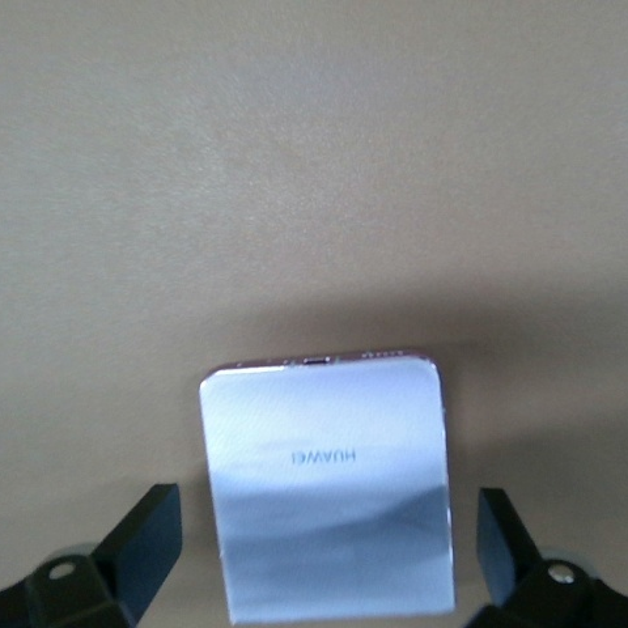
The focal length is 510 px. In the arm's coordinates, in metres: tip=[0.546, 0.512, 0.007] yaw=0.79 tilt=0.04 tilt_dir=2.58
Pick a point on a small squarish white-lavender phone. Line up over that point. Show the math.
Small squarish white-lavender phone: at (327, 491)
Going straight down, the gripper lands at: (333, 500)
Offset right in the image: about -0.001 m
Offset up in the image: about 0.006 m
Image right, in the arm's axes = (cos(yaw), sin(yaw)) = (cos(0.79), sin(0.79)) = (0.704, 0.710)
Image up, in the arm's axes = (-sin(yaw), cos(yaw)) = (-0.710, 0.704)
Move = offset right * image right + offset up * image up = -0.001 * (0.704, 0.710) + 0.006 * (-0.710, 0.704) = (-0.005, 0.004) m
Goal = tip + move = (0.546, 0.512) + (-0.005, 0.004) = (0.541, 0.516) m
Length of the move = sqrt((-0.005)^2 + 0.004^2) = 0.006 m
Lined up to begin with (within 0.02 m)? 0.006 < 0.02, so yes
